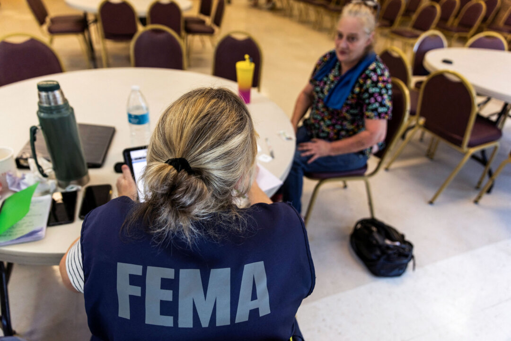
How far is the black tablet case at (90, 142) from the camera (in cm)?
122.6
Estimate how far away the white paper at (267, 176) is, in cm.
117.4
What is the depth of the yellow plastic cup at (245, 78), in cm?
169.1
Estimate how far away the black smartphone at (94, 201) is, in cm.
99.8
